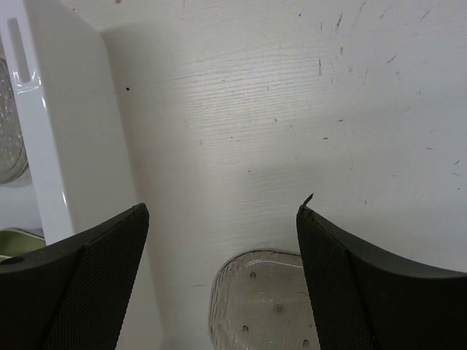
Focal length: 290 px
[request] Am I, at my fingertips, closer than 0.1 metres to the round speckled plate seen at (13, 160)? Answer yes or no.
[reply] No
